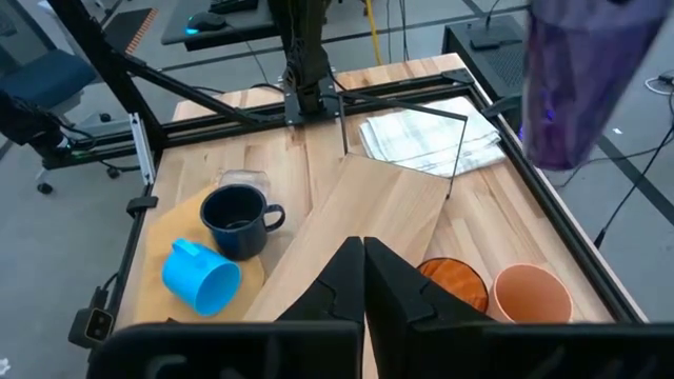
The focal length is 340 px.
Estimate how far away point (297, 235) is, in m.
0.550
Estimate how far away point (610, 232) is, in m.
1.449
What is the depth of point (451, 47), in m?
1.380
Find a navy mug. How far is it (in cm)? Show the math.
Location: (240, 217)
Edges: (221, 186), (257, 253)
Size in pixels = sqrt((257 - 221)^2 + (253 - 186)^2) = 76 px
True size: about 12.7 cm
Depth = focal length * true size / size in pixels = 340 * 12.7 / 76 = 56.8 cm
